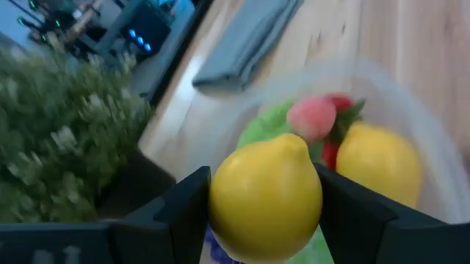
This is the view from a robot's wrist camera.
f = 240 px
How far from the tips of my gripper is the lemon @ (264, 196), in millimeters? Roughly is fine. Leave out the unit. 32
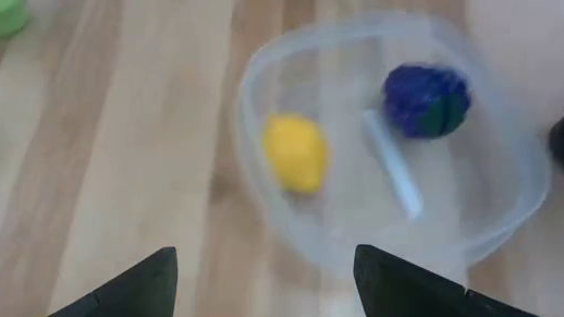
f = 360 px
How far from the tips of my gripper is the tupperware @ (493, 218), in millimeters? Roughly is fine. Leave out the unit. 217
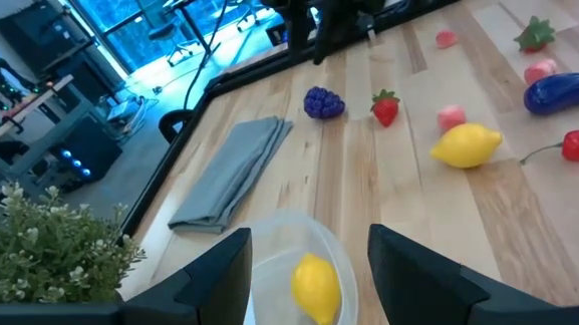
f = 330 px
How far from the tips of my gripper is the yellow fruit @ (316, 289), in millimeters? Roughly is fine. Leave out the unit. 170
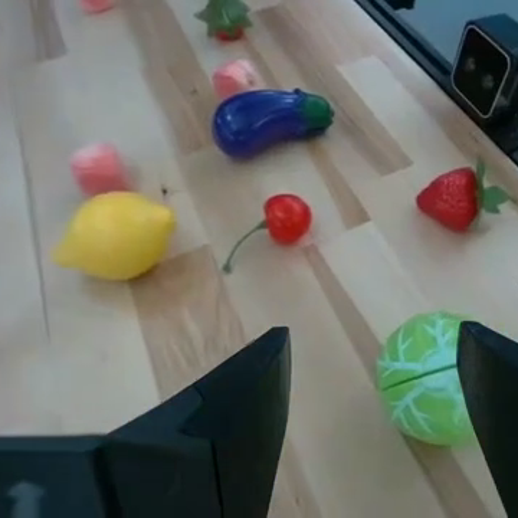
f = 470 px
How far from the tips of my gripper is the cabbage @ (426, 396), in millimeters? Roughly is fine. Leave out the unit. 75
